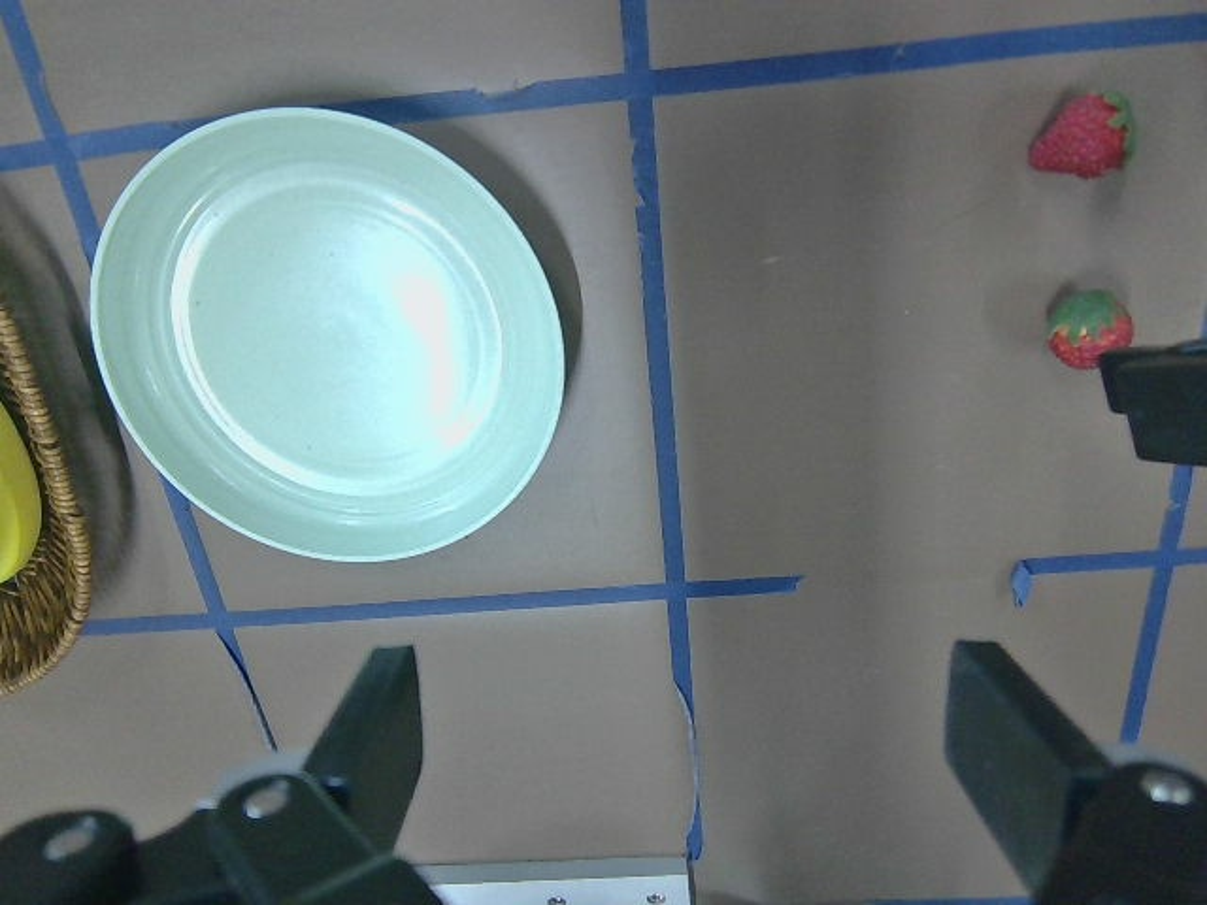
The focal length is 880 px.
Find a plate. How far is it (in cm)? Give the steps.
Position in the image: (285, 283)
Edge pixels: (98, 243), (555, 426)
Apparent span = √((555 - 98)² + (426 - 243)²) = 492 px
Actual span ≈ 19.5 cm
Depth = focal length · actual span / apparent span = 880 · 19.5 / 492 = 34.9 cm
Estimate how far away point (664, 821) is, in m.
0.51
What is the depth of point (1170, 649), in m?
0.45
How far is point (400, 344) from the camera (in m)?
0.38
